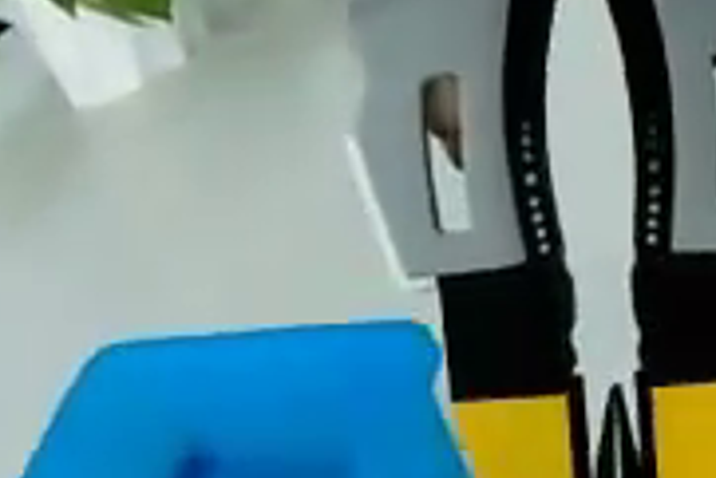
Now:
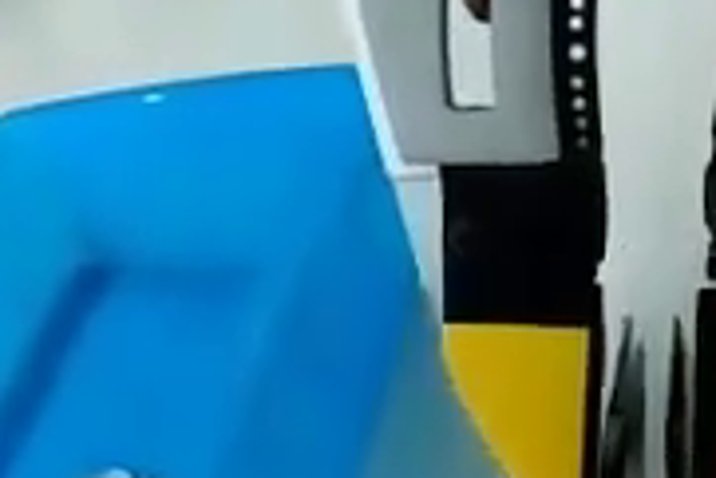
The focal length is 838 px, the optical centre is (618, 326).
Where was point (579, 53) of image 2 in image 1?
moved
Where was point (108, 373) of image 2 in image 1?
out of view
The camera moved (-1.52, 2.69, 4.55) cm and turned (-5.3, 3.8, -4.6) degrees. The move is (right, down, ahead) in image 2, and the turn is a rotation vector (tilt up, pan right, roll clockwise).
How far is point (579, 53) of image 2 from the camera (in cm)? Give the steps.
Same point in image 1: it moved, so can't triangulate
Depth by eye ≈ 10.4 cm
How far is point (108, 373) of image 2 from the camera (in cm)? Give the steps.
Same point in image 1: out of view, so can't triangulate
Depth by eye ≈ 17.4 cm
